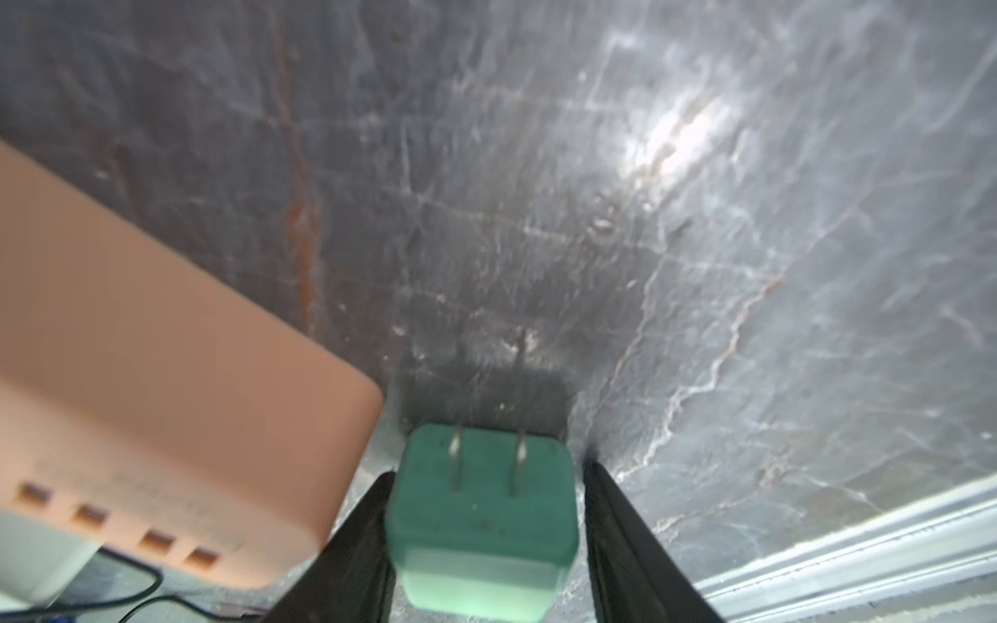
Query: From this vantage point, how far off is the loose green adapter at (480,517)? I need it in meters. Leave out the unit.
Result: 0.074
